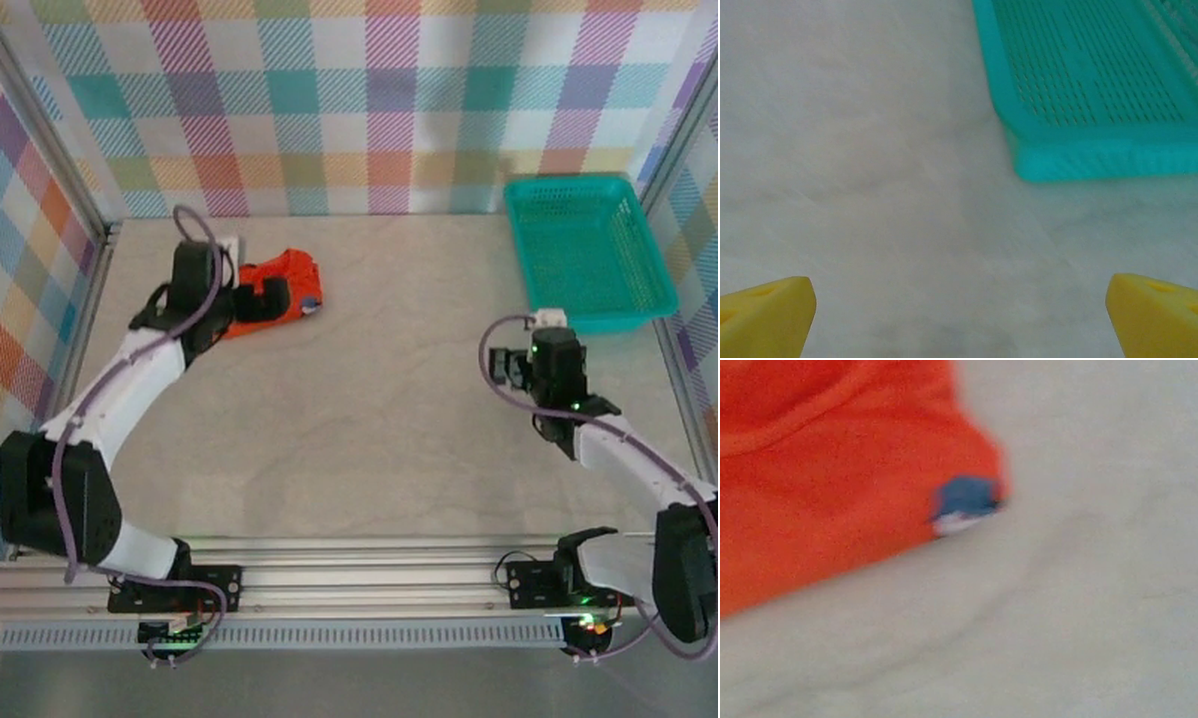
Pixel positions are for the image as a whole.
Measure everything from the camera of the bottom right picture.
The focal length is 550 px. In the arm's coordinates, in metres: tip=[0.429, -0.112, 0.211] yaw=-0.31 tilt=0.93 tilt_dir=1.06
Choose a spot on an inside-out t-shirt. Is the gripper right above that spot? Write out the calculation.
Inside-out t-shirt: pixel (732, 486)
Where the gripper would land: (831, 715)
Offset right in the image ≈ -0.059 m
Offset up in the image ≈ 0.101 m
Image right, in the arm's axes = (cos(yaw), sin(yaw)) = (cos(-0.31), sin(-0.31)) = (0.952, -0.305)
Image up, in the arm's axes = (-sin(yaw), cos(yaw)) = (0.305, 0.952)
Move = offset right × image right + offset up × image up = -0.059 × (0.952, -0.305) + 0.101 × (0.305, 0.952) = (-0.025, 0.114) m
New position = tip + move = (0.429, -0.112) + (-0.025, 0.114) = (0.404, 0.002) m
Length of the move = √((-0.025)² + 0.114²) = 0.117 m
Lined up (within 0.02 m)? 0.117 ≥ 0.02, so no
